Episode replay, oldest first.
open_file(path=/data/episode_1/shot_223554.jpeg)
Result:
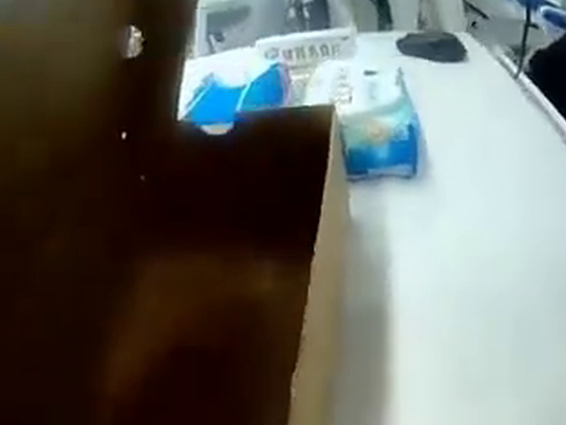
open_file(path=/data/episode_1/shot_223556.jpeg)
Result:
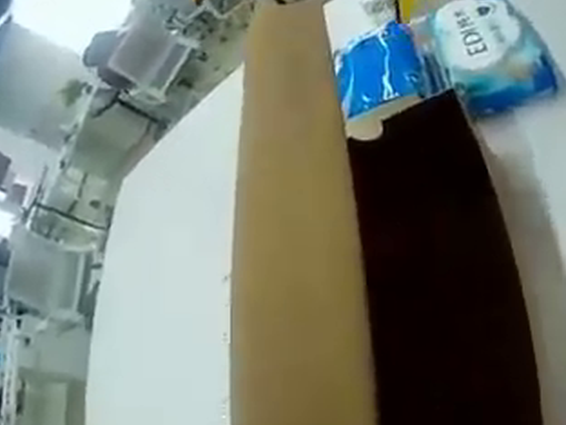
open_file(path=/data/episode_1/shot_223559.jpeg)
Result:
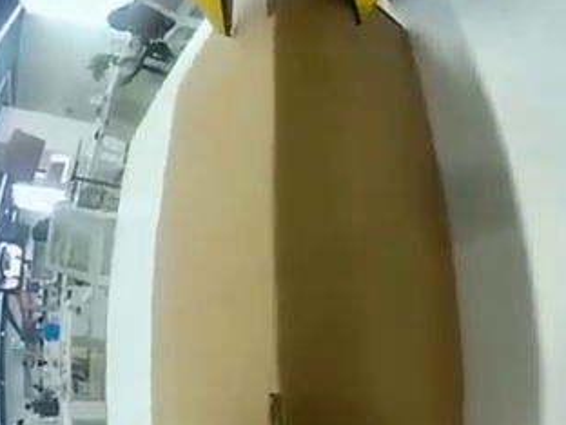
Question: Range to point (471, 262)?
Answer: Roughly 6.2 in

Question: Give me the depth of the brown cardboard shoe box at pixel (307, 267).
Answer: Roughly 4.5 in

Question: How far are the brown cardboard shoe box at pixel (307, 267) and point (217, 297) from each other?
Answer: Roughly 1.6 in

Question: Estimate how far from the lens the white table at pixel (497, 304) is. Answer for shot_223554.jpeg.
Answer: Roughly 8.0 in

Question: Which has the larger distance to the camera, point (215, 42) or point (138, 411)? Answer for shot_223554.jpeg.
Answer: Point (215, 42)

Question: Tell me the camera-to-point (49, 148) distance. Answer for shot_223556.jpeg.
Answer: Roughly 191.7 in

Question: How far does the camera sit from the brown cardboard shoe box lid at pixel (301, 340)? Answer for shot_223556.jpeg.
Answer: Roughly 4.1 in

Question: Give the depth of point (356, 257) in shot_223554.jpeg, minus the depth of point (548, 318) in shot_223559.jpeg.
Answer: 5.2 in

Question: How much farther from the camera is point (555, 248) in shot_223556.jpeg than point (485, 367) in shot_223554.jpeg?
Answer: 2.2 in

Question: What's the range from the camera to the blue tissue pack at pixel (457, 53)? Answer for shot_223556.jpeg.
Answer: Roughly 11.7 in

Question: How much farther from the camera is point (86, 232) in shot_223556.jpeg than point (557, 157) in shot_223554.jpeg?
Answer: 122.0 in

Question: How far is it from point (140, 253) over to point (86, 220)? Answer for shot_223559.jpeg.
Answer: Roughly 71.7 in

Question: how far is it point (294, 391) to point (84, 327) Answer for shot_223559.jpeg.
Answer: Roughly 118.6 in

